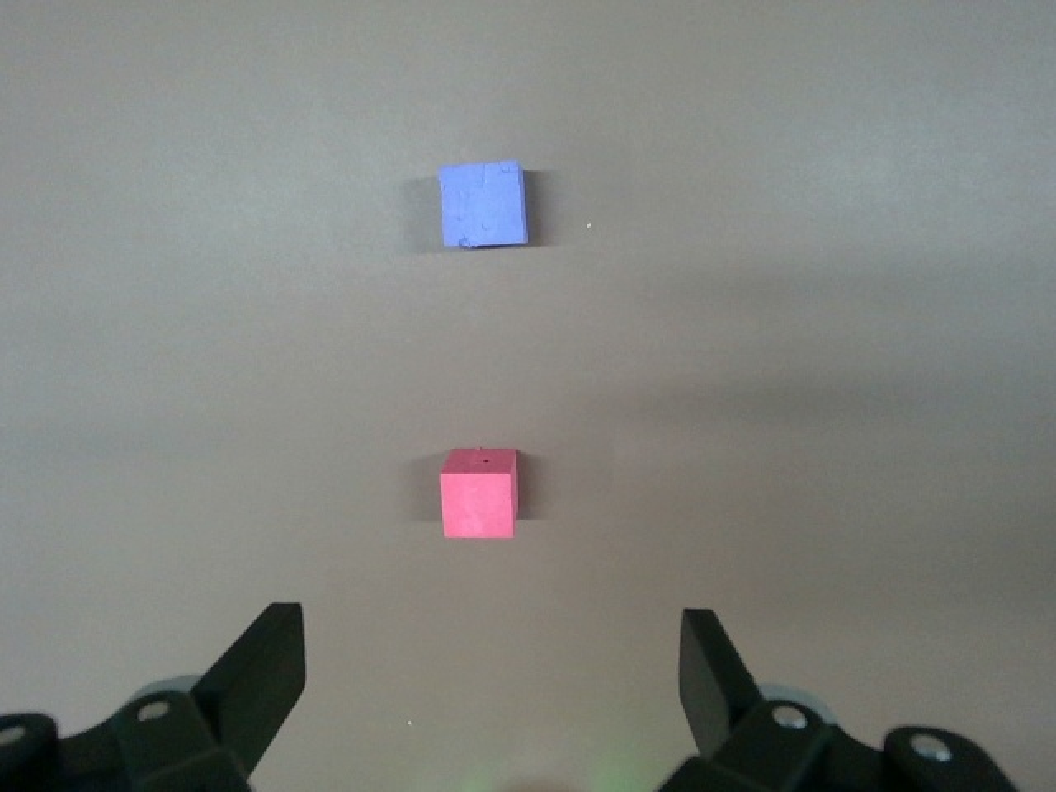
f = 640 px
1. Ignore everything else; how wide is the block at x=479, y=477? I need it in cm. Leave out the unit.
6.4
